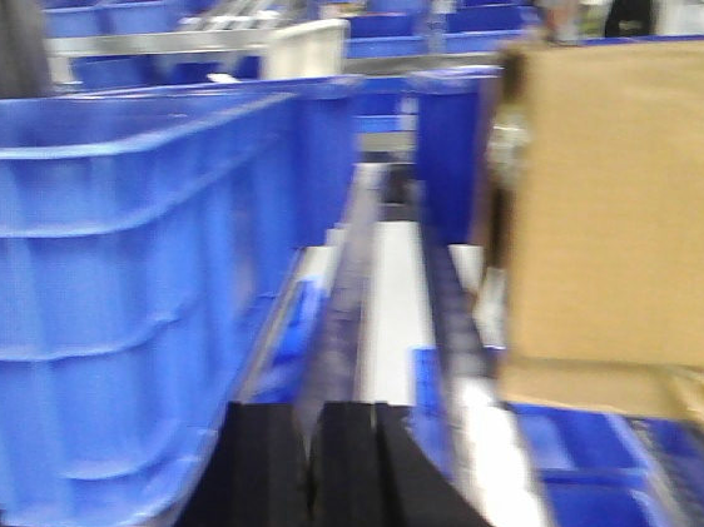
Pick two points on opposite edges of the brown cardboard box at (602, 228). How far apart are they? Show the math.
Physical size ≈ 18.4 cm
Endpoints: (602, 46), (602, 407)
Apparent size = 407 - 46 = 361 px
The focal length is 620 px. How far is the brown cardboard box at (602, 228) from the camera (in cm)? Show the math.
Distance from the camera = focal length * physical size / apparent size = 620 * 18.4 / 361 = 31.6 cm
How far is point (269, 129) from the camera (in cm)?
48.1
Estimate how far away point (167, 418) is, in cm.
28.3
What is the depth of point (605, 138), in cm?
28.8
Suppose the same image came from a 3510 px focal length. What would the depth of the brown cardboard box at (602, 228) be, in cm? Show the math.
Distance from the camera = focal length * physical size / apparent size = 3510 * 18.4 / 361 = 178.9 cm
